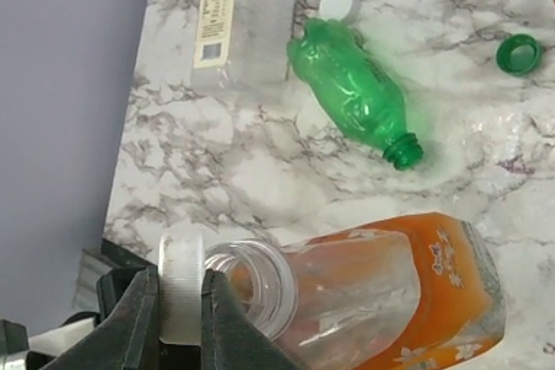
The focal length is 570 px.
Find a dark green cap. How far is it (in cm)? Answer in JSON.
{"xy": [519, 52], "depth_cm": 43.0}
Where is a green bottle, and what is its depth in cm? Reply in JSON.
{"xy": [357, 92], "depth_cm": 47.8}
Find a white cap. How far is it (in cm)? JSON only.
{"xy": [180, 283], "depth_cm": 14.7}
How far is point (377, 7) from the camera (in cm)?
52.7
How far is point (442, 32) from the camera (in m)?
0.481
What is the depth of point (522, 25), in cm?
43.6
